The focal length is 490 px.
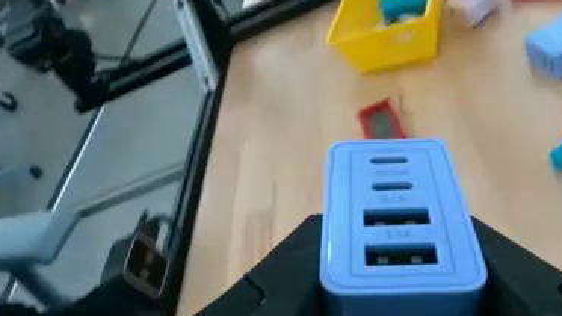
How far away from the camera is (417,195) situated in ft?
0.289

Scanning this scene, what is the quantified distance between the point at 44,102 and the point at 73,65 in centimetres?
321.8

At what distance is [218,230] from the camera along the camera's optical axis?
482 millimetres

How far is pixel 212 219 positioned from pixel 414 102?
23.0 centimetres

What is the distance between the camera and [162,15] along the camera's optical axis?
371.7 centimetres

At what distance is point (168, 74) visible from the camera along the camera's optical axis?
0.816m

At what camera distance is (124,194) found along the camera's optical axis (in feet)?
7.612

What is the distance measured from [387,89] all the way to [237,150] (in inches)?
7.12

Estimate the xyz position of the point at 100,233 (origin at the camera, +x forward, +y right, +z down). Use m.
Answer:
(2.190, -0.749, 0.318)

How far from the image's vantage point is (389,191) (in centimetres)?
9.0

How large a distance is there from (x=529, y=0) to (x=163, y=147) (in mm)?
2111

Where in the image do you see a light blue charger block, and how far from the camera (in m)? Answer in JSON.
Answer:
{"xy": [401, 241], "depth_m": 0.079}

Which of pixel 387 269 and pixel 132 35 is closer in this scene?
pixel 387 269

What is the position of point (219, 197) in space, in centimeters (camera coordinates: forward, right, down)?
(51.8, -6.1, 4.0)

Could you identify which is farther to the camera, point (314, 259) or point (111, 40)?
point (111, 40)

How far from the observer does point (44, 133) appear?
331.3 cm

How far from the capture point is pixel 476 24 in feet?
1.624

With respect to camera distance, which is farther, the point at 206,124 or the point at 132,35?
the point at 132,35
